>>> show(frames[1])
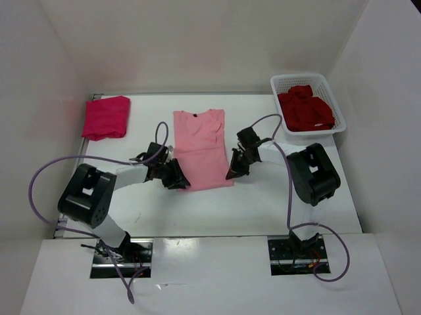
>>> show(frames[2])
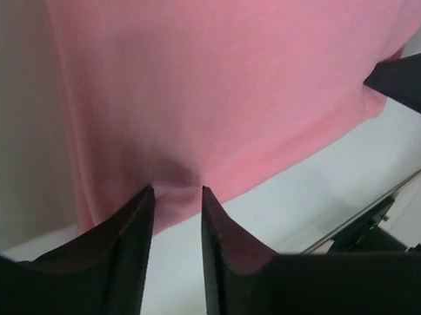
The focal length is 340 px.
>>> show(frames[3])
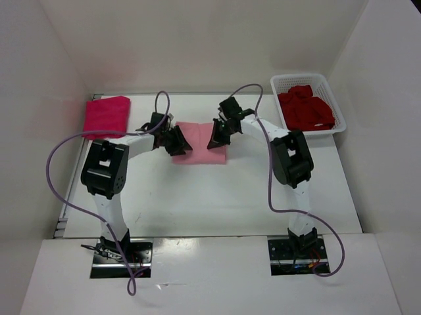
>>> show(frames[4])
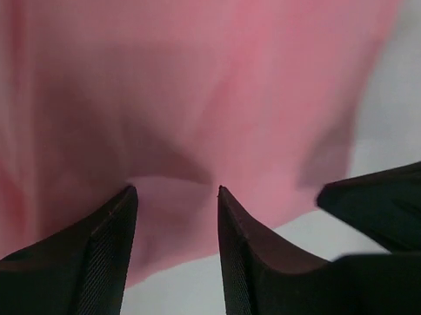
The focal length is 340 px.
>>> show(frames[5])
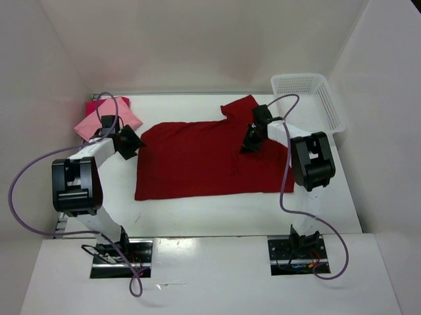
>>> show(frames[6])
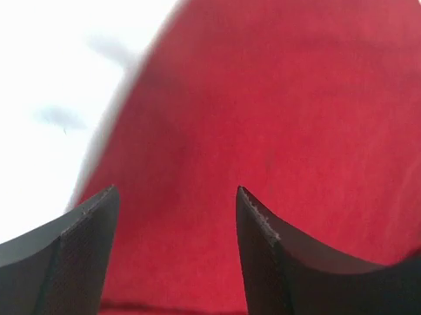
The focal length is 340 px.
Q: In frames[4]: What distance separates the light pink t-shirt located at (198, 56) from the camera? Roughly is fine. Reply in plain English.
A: Looks like 15 cm.
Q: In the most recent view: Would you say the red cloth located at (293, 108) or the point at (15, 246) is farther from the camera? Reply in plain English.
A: The red cloth located at (293, 108) is more distant.
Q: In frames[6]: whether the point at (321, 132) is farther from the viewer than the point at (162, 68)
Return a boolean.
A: true
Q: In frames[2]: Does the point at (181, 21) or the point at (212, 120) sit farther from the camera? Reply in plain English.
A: The point at (212, 120) is the farther one.
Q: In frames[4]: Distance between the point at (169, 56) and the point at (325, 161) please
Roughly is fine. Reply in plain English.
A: My estimate is 18 cm.
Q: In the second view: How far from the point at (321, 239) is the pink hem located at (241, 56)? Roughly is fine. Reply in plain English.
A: Straight line: 35 cm.
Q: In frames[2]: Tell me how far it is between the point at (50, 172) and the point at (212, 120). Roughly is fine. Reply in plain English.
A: It comes to 7 cm.
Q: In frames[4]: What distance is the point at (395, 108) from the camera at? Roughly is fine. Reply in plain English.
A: It's roughly 35 cm from the lens.
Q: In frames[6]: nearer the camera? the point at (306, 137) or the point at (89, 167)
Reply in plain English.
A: Should be the point at (89, 167).
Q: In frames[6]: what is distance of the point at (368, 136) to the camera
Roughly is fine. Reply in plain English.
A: Its depth is about 28 cm.
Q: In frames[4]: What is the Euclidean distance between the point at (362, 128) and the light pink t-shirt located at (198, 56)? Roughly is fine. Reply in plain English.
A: approx 22 cm
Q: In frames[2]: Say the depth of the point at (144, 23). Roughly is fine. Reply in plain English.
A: That's 10 cm.
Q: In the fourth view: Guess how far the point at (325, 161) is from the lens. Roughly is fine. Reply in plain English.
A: Around 28 cm.
